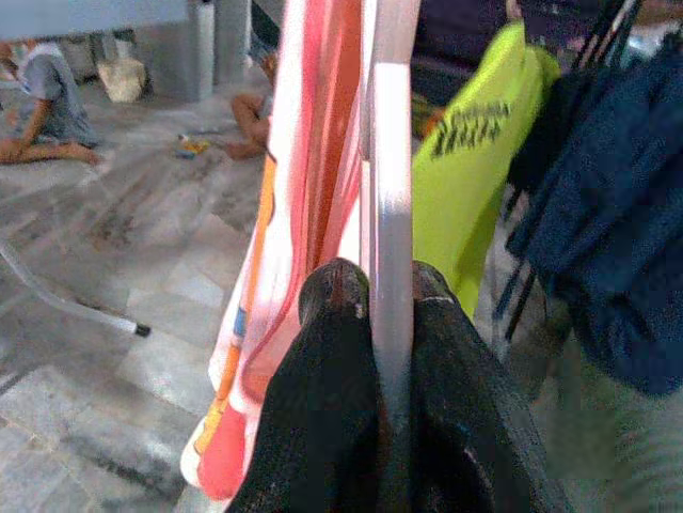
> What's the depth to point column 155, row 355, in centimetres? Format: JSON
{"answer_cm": 93.8}
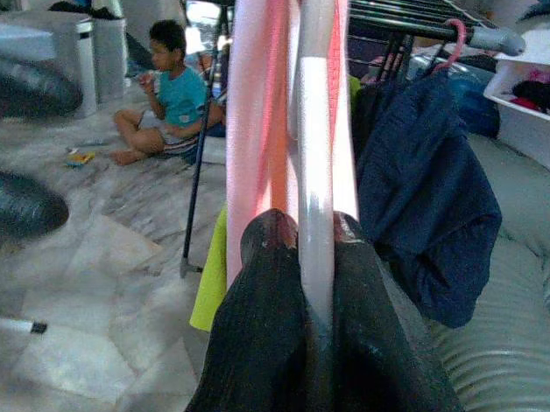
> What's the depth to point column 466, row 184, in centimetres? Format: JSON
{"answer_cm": 41.5}
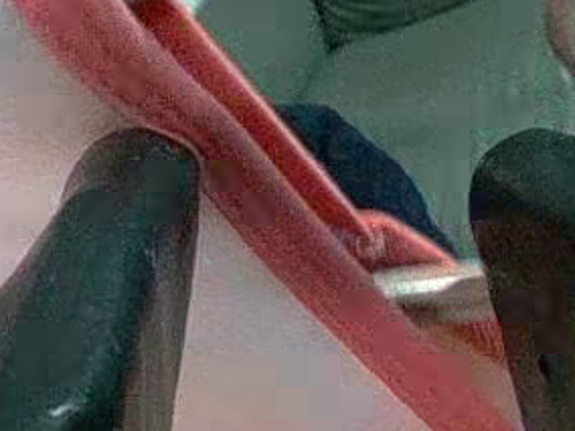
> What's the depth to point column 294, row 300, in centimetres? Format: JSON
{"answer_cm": 12.8}
